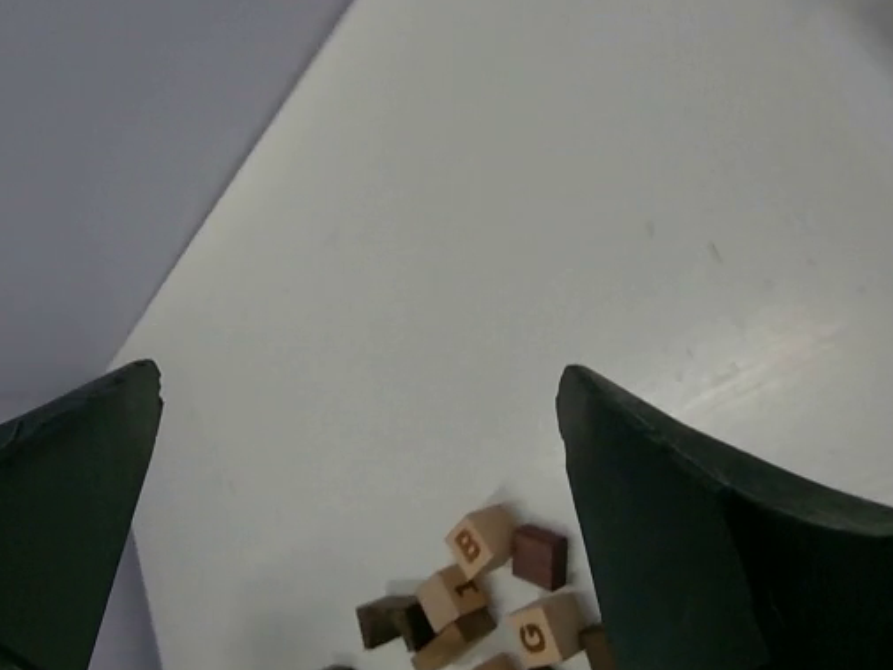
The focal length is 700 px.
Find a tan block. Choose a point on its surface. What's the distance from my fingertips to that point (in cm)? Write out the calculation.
Where the fingertips would meet: pixel (357, 380), depth ~ 14.9 cm
Tan block: pixel (547, 624), depth ~ 37.9 cm
Forward = object depth - fingertip depth = 37.9 - 14.9 = 23.0 cm
Right of the fingertips ~ 9.6 cm
Down from the fingertips ~ 16.3 cm
Total distance = sqrt(forward**2 + right**2 + down**2) = sqrt(23.0**2 + 9.6**2 + 16.3**2) = 29.8 cm
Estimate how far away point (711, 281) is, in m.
0.342
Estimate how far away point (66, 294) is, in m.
0.799
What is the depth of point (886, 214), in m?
0.287
